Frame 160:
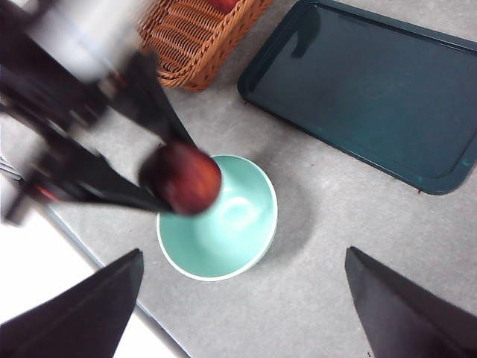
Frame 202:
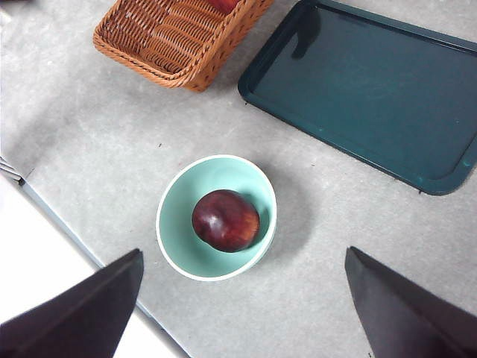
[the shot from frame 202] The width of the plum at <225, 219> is 0.06 metres.
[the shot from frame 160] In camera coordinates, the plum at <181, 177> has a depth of 0.22 metres.
